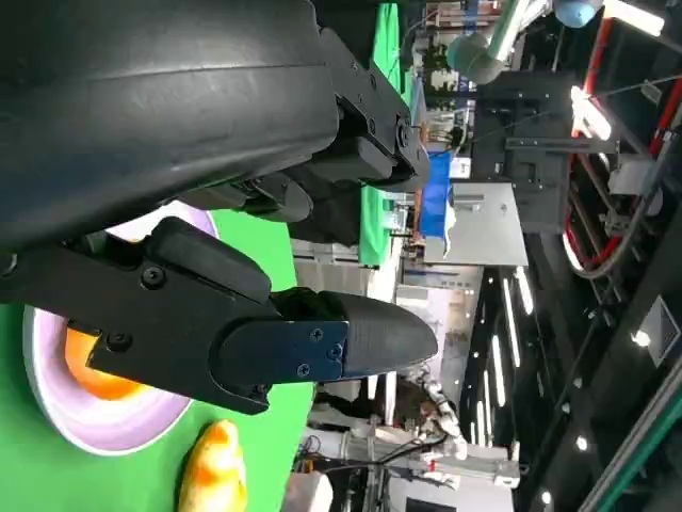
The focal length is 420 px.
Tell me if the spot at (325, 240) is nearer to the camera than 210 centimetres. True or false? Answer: True
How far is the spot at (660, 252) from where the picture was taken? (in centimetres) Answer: Estimated at 309.9 centimetres.
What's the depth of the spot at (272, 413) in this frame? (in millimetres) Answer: 622 millimetres, roughly.
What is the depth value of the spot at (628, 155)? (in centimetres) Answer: 358.5 centimetres.
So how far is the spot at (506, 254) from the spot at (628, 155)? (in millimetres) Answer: Somewhere around 2940 millimetres.
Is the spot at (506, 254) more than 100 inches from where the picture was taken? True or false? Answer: False
